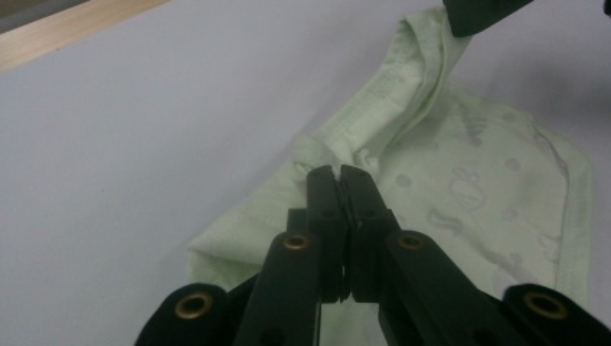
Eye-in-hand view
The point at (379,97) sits 148 mm from the camera.
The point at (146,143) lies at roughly 193 mm from the camera.
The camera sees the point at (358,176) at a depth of 97 mm.
